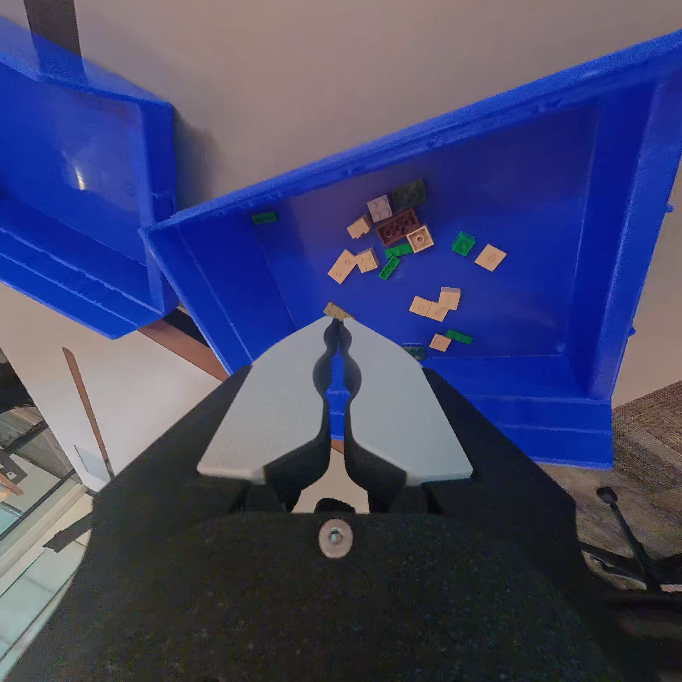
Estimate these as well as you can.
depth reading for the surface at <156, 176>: 24 cm
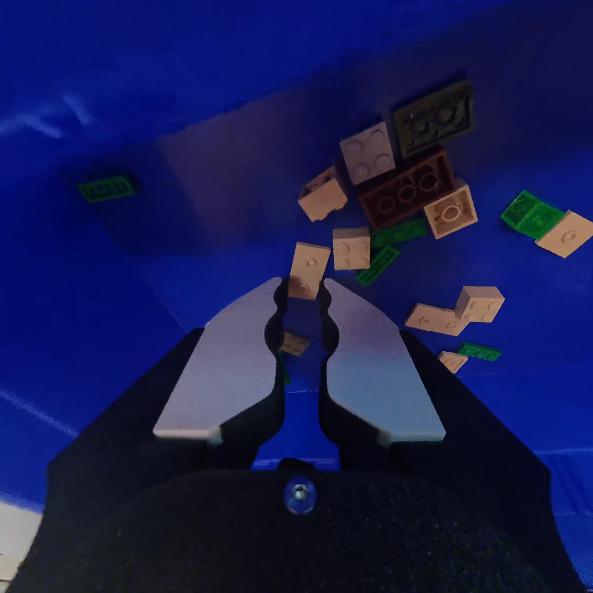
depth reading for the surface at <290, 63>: 8 cm
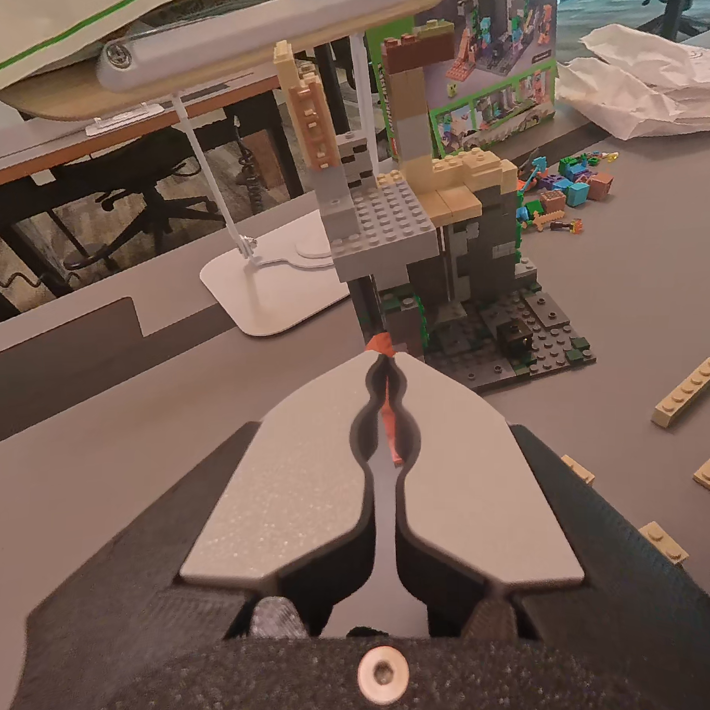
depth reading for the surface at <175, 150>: 176 cm
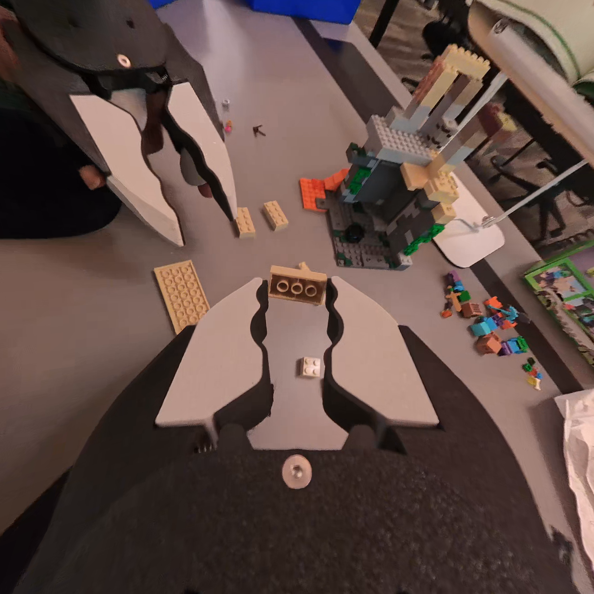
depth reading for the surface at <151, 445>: 6 cm
